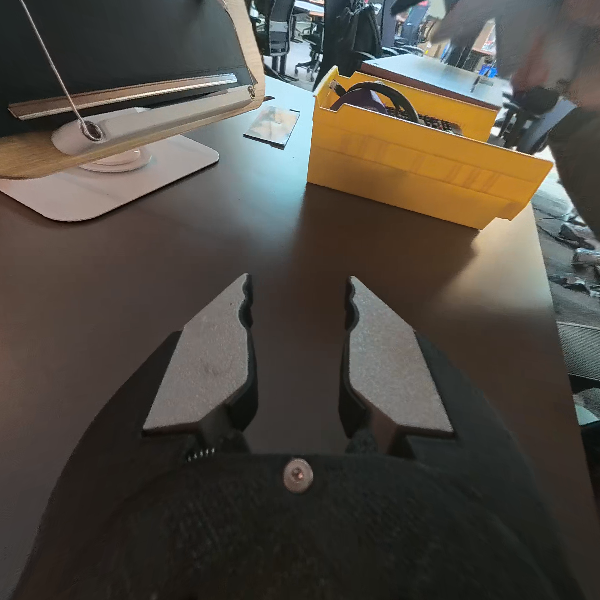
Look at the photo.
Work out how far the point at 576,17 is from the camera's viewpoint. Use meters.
0.165
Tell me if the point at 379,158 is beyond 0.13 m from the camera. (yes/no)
Yes.
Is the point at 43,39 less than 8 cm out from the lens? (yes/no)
No.
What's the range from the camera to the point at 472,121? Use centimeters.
42.2
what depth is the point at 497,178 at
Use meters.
0.303
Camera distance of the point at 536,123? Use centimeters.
163.0
